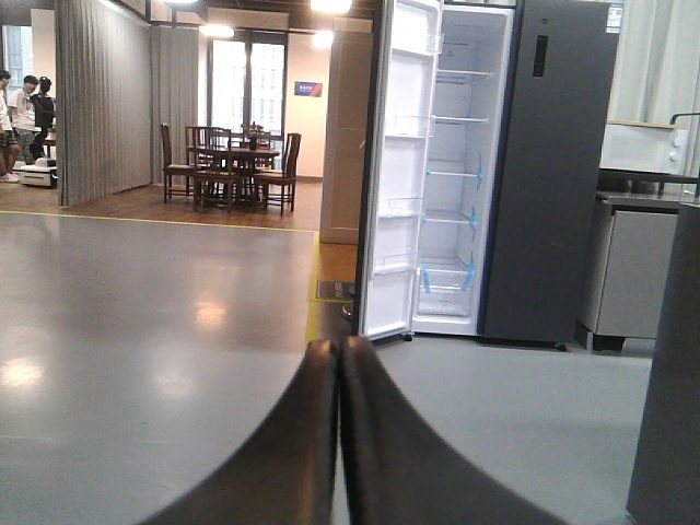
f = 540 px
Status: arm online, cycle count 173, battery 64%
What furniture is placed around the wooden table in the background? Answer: Wooden chairs are placed around the table.
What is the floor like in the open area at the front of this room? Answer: It is a smooth, shiny grey floor with a yellow line along its edge.
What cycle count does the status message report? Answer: 173 cycles
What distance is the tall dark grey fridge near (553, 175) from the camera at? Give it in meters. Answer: ~2.60 m
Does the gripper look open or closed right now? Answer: It looks closed.
